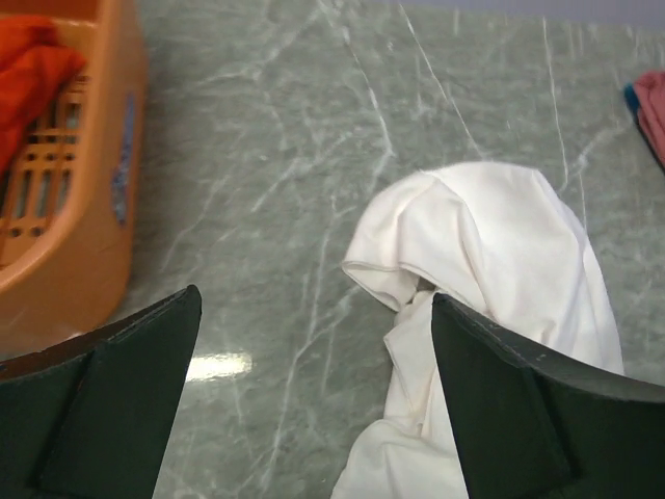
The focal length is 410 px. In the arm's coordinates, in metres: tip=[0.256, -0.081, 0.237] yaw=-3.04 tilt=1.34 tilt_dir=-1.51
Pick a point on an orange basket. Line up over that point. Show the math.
Orange basket: at (68, 255)
Where the gripper would land: (272, 386)
Gap right in the picture: about -0.125 m
Gap up in the picture: about 0.044 m
Picture right, in the arm's axes = (cos(yaw), sin(yaw)) = (cos(-3.04), sin(-3.04)) = (-0.995, -0.101)
Picture up, in the arm's axes = (-sin(yaw), cos(yaw)) = (0.101, -0.995)
Move = gap right * picture right + gap up * picture up = -0.125 * (-0.995, -0.101) + 0.044 * (0.101, -0.995) = (0.129, -0.031) m
Goal = tip + move = (0.256, -0.081) + (0.129, -0.031) = (0.385, -0.112) m
Length of the move = sqrt(0.129^2 + (-0.031)^2) = 0.133 m
Lined up before moving (within 0.02 m)? 0.133 >= 0.02, so no
